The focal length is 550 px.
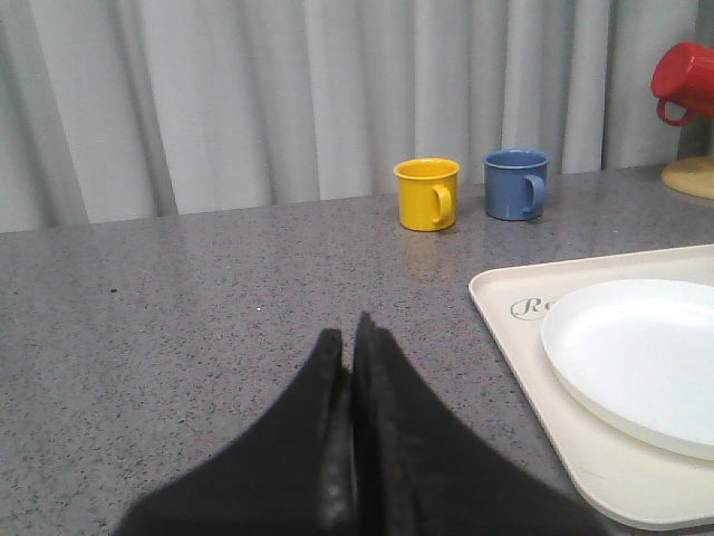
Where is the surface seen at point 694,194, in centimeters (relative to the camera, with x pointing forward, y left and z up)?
(67.4, -41.1, 5.9)

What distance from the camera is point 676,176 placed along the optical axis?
2.359ft

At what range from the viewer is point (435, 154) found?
76.3 centimetres

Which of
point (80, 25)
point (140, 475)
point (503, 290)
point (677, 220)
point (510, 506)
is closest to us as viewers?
point (510, 506)

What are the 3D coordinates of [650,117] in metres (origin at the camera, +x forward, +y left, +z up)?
(0.775, -0.411, 0.176)

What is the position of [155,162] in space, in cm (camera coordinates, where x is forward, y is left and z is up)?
(74.0, 27.2, 10.9)

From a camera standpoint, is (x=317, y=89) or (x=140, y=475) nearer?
(x=140, y=475)

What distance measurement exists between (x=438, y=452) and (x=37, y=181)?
2.637 ft

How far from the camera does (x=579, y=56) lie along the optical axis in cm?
73.6

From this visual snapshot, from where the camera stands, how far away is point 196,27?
664mm

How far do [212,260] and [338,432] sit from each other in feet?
1.798

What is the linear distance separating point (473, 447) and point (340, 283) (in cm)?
46.5

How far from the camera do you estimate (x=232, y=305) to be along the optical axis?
51.2cm

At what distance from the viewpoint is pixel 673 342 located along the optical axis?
1.326ft

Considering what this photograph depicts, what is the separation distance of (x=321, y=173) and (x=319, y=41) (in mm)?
170

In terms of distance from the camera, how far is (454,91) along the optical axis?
29.05 inches

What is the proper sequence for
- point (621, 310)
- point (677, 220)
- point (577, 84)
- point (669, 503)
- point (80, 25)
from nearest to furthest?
point (669, 503) → point (621, 310) → point (677, 220) → point (80, 25) → point (577, 84)

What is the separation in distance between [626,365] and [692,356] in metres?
0.048

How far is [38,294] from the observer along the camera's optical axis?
0.570m

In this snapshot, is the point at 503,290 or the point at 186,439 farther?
the point at 503,290

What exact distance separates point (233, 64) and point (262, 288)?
310mm

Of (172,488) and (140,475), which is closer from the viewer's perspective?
(172,488)

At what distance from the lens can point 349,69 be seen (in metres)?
0.703
